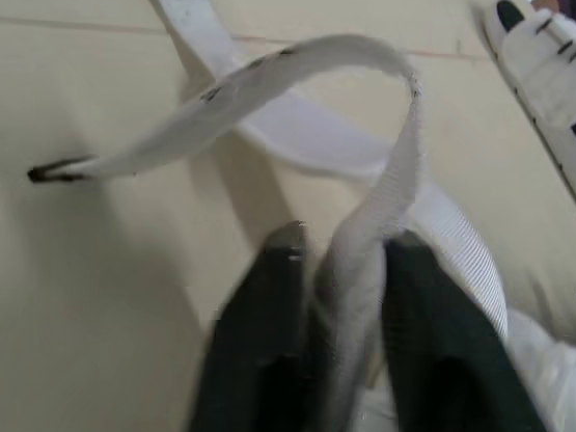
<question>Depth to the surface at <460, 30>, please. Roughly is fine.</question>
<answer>about 38 centimeters</answer>
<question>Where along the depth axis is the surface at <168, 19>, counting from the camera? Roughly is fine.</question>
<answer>about 18 centimeters</answer>
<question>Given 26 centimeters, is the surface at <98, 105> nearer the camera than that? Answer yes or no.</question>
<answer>yes</answer>
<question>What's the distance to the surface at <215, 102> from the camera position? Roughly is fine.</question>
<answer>about 9 centimeters</answer>
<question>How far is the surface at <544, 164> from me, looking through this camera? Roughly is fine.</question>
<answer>about 35 centimeters</answer>
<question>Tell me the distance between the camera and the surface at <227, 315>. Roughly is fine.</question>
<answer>about 7 centimeters</answer>
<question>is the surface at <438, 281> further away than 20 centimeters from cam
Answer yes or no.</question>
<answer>no</answer>
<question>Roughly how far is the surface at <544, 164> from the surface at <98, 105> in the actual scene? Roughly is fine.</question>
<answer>about 36 centimeters</answer>
